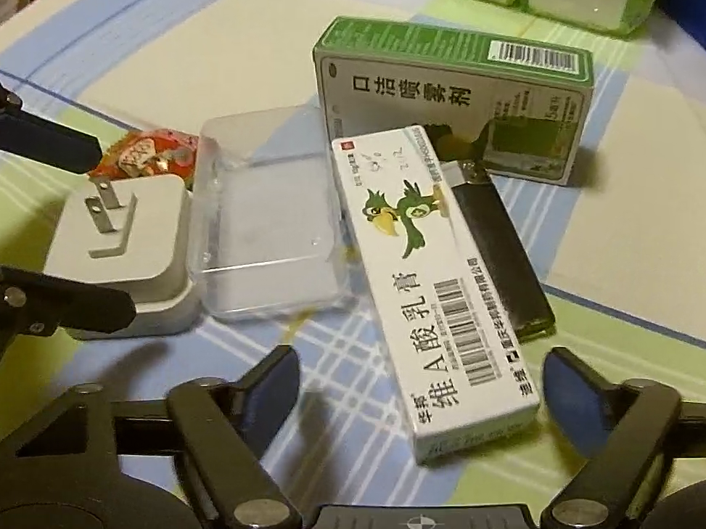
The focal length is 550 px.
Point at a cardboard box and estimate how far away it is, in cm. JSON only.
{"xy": [503, 102], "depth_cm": 21.7}
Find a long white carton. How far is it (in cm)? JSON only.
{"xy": [464, 377], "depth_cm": 15.3}
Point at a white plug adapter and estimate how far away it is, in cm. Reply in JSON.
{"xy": [121, 233], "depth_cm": 18.1}
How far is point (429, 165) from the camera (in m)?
0.210
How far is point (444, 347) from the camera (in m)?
0.160
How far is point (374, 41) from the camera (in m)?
0.219
